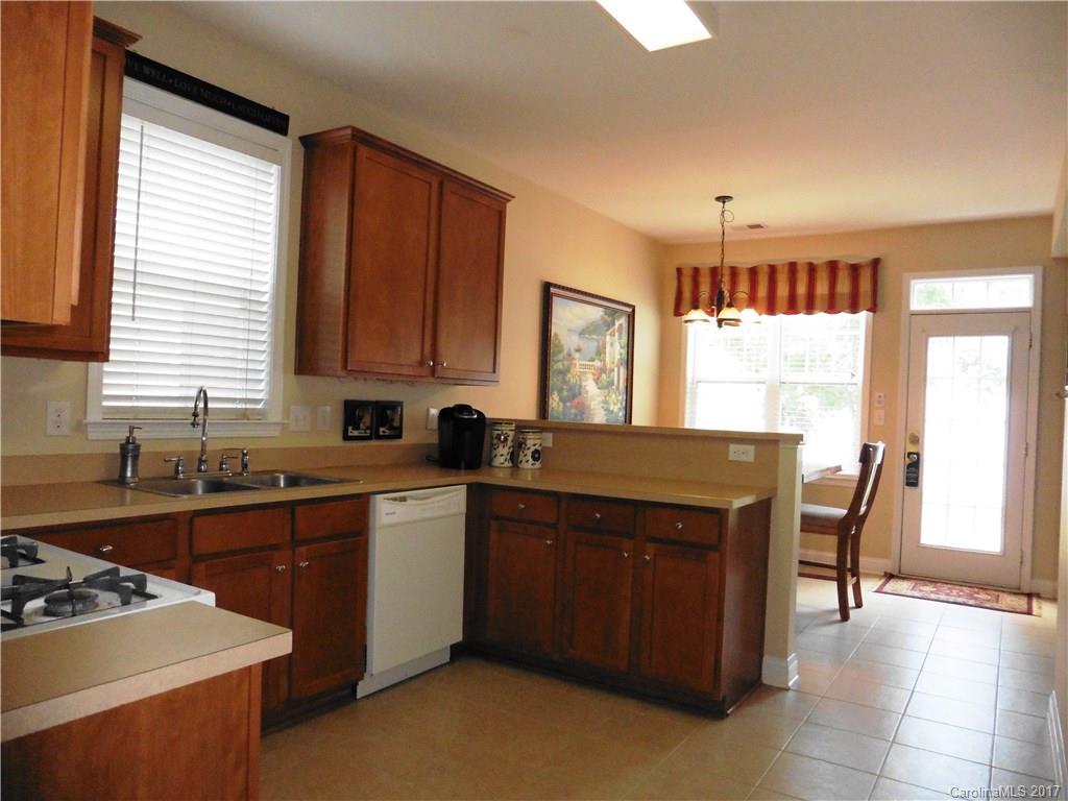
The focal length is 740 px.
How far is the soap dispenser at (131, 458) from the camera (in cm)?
269.2
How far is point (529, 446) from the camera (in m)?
3.97
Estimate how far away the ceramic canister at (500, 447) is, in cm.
403.7
